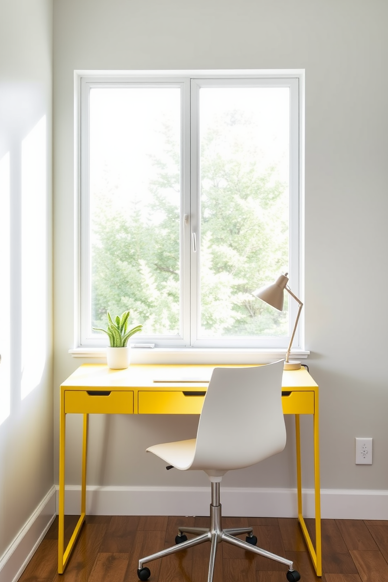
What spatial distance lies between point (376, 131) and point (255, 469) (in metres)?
1.87

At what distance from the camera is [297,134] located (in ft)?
8.51

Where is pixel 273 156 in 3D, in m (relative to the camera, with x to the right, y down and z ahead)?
(0.43, -0.74, 2.61)

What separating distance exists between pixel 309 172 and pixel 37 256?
1.44 meters

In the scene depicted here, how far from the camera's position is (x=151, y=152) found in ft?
8.59

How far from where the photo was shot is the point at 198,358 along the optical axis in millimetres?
2539

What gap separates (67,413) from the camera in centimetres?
223

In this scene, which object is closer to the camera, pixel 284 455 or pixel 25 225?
pixel 25 225

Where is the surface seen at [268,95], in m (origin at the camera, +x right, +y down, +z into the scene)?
(0.41, -1.07, 2.60)

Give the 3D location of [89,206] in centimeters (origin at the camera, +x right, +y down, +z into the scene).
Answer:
(-58, -47, 263)

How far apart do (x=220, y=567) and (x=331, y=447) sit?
0.83 metres

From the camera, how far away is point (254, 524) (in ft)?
8.04

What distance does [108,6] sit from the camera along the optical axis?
246 centimetres

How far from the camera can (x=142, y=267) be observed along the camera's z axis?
8.66 feet

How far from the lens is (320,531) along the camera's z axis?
6.57 ft

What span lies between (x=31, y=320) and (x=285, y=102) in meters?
1.76

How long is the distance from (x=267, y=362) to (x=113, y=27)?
1.93 meters

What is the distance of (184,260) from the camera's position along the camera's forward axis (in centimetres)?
262

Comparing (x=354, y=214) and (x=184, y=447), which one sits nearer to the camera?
(x=184, y=447)

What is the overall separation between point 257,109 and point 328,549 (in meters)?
2.23

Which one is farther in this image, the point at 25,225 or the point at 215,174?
the point at 215,174
